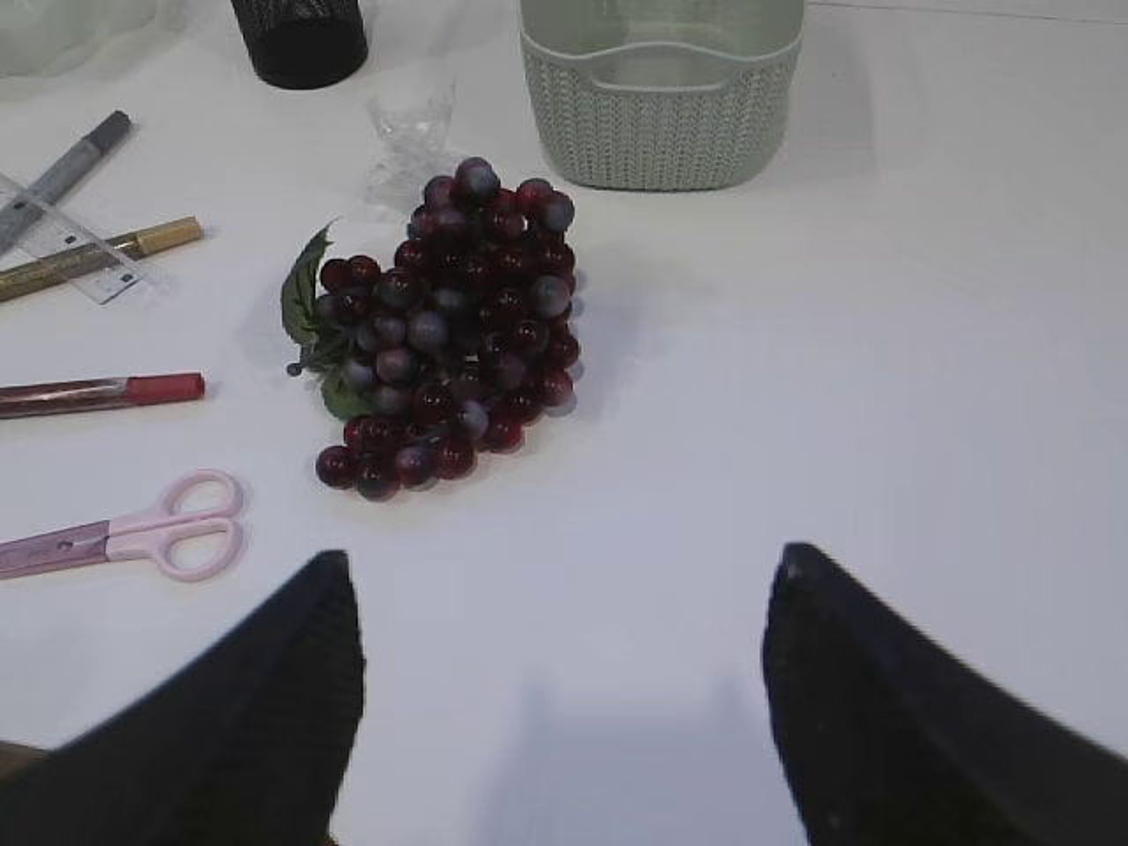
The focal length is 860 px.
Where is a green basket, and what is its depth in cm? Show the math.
Pixel: (660, 96)
Endpoints: (531, 95), (786, 95)
Size in the image = 786 − 531 = 255 px
Actual size ≈ 13.6 cm
Distance = focal length × actual size / size in the image = 860 × 13.6 / 255 = 45.9 cm
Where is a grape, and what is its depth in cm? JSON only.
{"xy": [335, 467], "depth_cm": 38.2}
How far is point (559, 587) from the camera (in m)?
0.360
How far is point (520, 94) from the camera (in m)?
0.577
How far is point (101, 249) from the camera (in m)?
0.475
